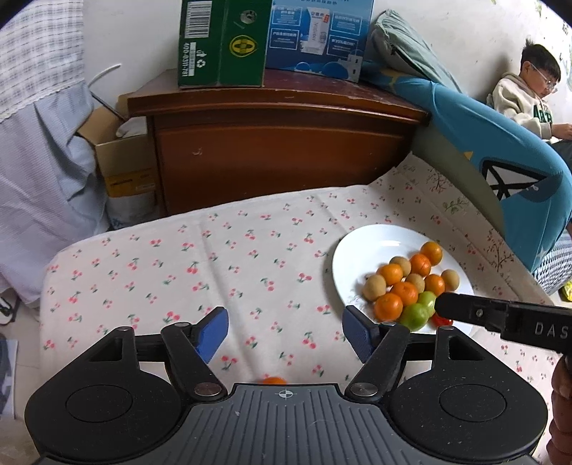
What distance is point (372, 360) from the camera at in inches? 2.9
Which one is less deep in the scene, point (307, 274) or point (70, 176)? point (307, 274)
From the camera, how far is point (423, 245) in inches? 13.2
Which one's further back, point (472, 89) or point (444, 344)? point (472, 89)
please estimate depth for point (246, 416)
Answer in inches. 1.9
